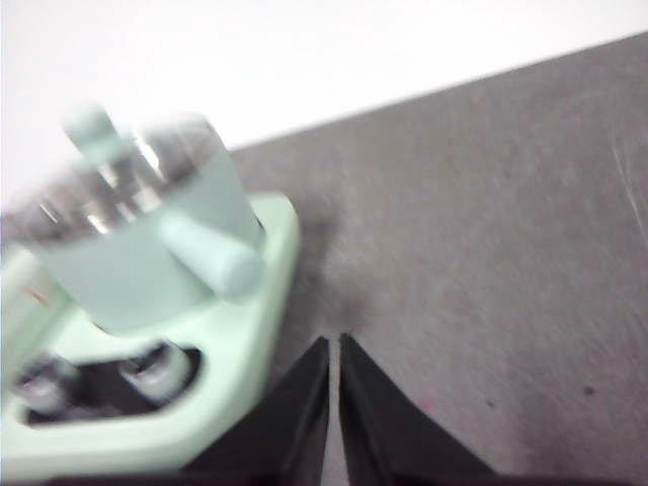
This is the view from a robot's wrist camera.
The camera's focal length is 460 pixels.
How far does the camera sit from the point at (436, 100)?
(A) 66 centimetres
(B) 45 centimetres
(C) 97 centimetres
A
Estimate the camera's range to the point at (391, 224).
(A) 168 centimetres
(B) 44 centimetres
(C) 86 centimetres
B
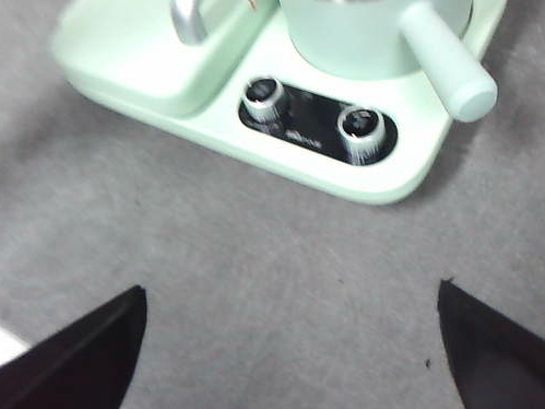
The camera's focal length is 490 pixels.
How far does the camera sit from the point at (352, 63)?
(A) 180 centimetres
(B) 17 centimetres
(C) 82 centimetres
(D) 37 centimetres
D
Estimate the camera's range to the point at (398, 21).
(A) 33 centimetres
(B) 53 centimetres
A
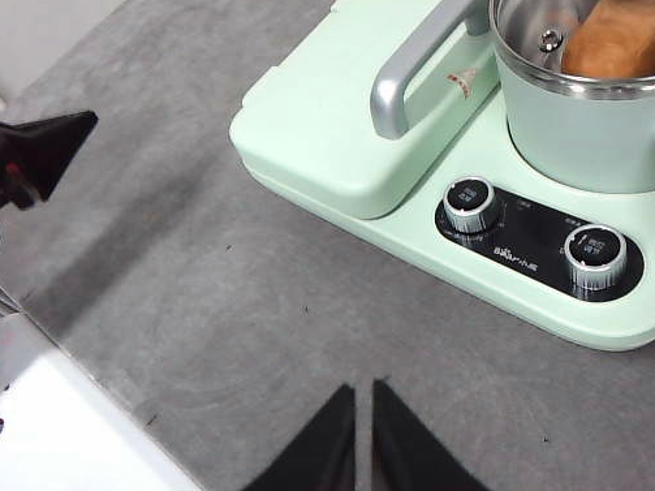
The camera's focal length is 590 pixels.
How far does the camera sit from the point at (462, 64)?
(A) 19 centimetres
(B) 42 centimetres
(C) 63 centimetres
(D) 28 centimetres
B
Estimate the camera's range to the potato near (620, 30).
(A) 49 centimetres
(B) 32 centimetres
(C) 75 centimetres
B
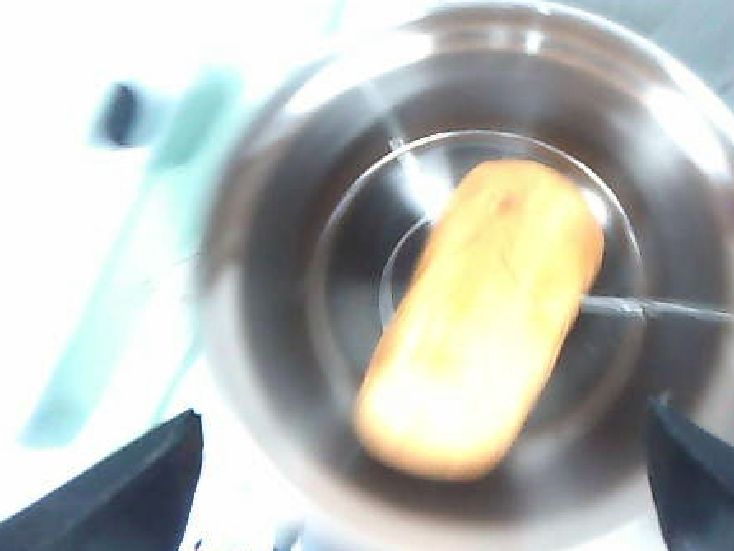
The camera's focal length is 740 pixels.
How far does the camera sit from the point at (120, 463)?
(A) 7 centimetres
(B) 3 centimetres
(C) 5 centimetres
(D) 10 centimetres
D
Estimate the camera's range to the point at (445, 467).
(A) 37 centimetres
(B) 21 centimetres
B
